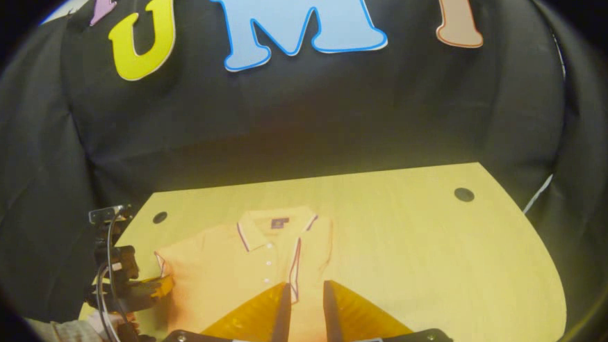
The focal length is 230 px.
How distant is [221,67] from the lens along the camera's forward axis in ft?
1.457

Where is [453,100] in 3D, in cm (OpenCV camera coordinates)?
(37.7, -21.4, 44.9)

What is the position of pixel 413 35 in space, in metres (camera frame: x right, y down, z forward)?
(0.233, -0.342, 0.358)

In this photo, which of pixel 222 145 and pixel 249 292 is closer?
pixel 249 292

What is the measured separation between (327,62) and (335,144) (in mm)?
242

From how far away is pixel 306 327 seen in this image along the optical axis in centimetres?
25.7

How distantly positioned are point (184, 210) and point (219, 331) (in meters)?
0.629

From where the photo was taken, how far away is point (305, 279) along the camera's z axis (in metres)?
0.342

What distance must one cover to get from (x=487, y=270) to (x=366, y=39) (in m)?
0.566

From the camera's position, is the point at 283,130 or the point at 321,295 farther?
the point at 283,130

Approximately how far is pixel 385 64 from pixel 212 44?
15.37 inches

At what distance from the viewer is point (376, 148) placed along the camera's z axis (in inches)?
22.56

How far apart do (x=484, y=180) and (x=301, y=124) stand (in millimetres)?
552

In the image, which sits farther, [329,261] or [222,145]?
[222,145]

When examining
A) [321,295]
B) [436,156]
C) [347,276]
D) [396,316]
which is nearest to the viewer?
[396,316]

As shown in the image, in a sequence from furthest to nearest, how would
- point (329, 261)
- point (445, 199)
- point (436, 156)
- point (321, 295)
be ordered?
point (436, 156), point (445, 199), point (329, 261), point (321, 295)

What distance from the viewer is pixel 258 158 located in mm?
616

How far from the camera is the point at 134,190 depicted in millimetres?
721

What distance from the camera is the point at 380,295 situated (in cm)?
29.2

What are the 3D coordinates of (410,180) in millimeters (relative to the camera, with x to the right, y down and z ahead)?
(294, 25, 566)

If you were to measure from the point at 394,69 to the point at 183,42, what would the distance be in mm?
503

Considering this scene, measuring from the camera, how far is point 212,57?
0.427m

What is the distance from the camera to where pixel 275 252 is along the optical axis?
412mm
